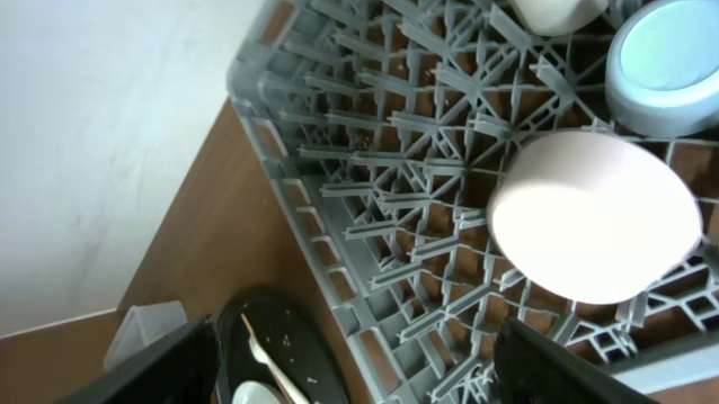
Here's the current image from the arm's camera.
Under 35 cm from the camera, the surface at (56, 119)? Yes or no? No.
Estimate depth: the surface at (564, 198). Around 22.4 cm.
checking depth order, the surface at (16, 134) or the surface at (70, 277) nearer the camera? The surface at (16, 134).
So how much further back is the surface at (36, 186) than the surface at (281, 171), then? Around 18.7 cm.
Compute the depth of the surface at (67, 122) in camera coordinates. Around 53.8 cm.
